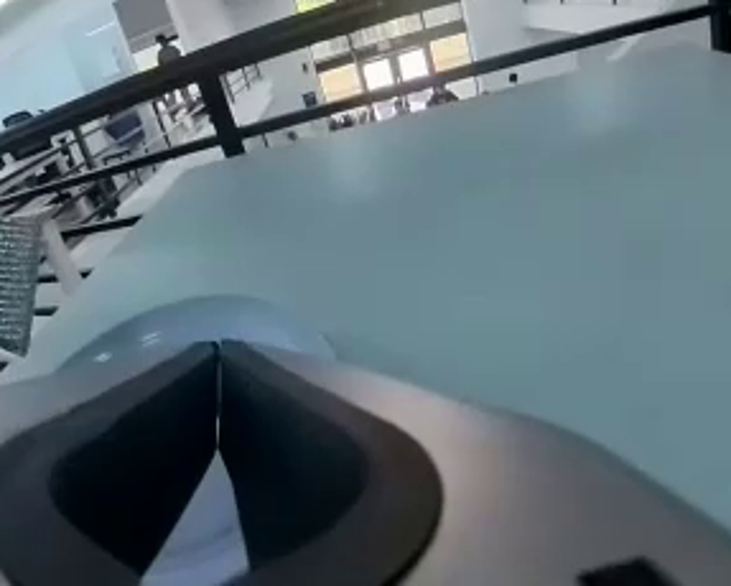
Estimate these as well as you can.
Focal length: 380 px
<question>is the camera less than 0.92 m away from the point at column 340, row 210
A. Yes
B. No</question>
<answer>A. Yes</answer>
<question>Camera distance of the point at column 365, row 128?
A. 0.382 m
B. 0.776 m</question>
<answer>B. 0.776 m</answer>
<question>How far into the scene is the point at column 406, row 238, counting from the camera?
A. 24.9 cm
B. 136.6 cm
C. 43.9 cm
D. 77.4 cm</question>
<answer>C. 43.9 cm</answer>
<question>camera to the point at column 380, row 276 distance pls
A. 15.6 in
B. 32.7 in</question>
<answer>A. 15.6 in</answer>
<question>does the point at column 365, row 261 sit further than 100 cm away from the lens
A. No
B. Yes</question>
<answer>A. No</answer>
